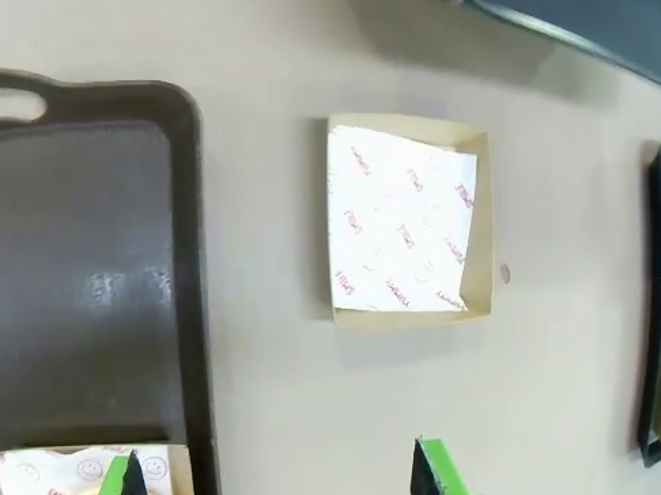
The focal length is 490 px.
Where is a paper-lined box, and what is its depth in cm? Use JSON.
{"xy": [408, 176], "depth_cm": 35.5}
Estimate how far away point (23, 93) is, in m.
0.267
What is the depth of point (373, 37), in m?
0.337
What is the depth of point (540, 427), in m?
0.423
